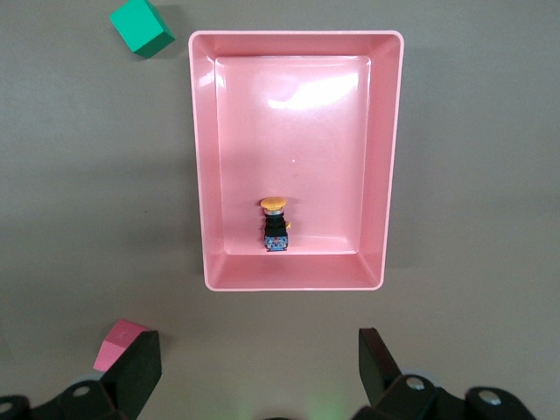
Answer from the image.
**Give the depth of the spot at (150,114) relative to the camera.**
Around 49.2 cm.

**If I'm looking through this camera, how far away is the spot at (525,127)?**
Around 50.0 cm.

**Please report the distance between the lens and the spot at (411,206).**
Around 53.4 cm.

**Give me the depth of the spot at (452,213).**
Around 53.8 cm.

**So how far is the spot at (150,114) from the spot at (507,149)?**
Around 53.7 cm.

**Which is closer to where the photo was taken from, the spot at (253,21) or the spot at (483,234)?**
The spot at (253,21).

